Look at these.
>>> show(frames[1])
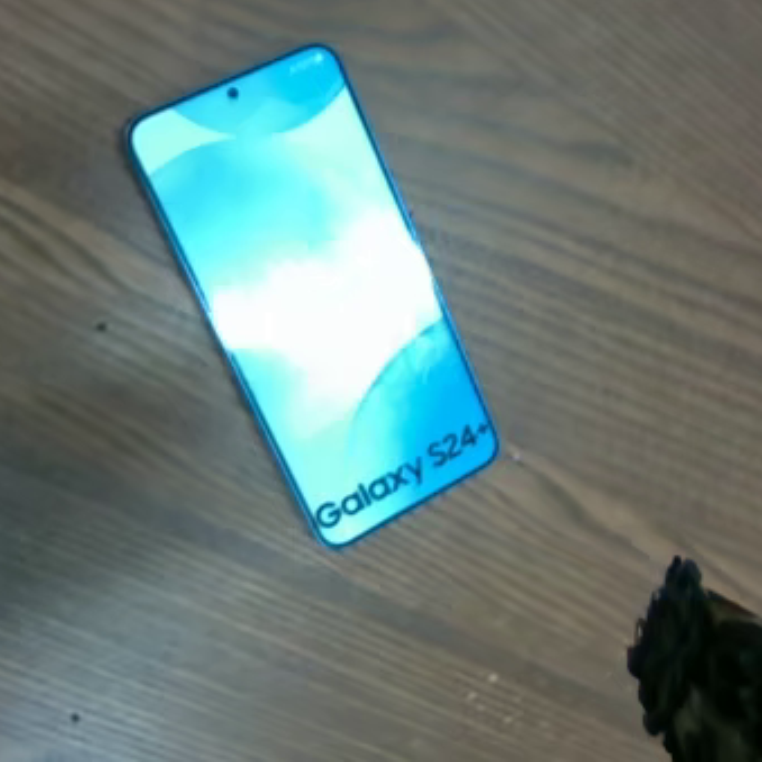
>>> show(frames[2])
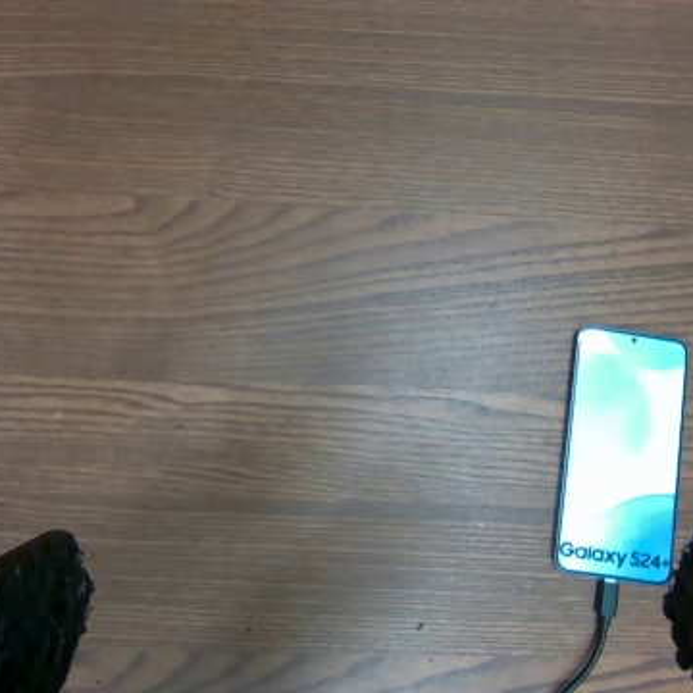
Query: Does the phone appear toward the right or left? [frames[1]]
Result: left
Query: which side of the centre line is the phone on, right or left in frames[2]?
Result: right
